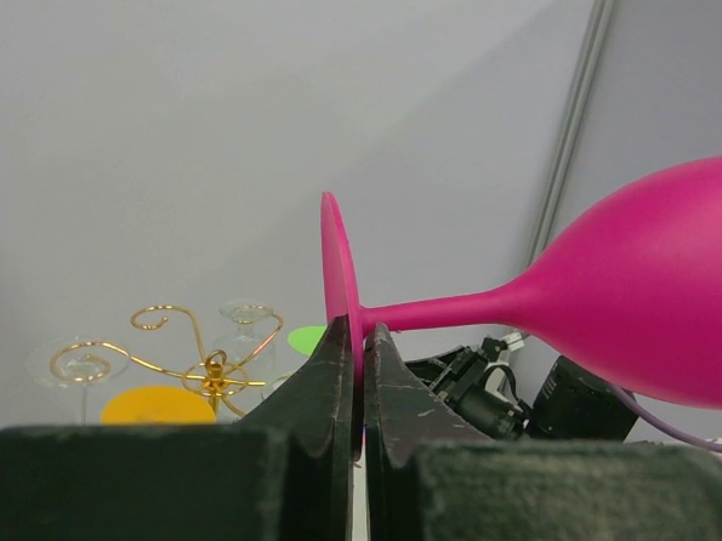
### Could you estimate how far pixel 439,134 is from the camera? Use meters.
0.924 m, roughly.

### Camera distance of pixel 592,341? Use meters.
Looks like 0.143 m.

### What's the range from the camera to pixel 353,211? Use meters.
Roughly 0.895 m from the viewpoint.

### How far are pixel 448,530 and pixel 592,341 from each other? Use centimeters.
Somewhere around 12.6 cm.

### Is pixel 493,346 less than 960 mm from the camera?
yep

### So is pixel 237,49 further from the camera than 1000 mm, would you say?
nope

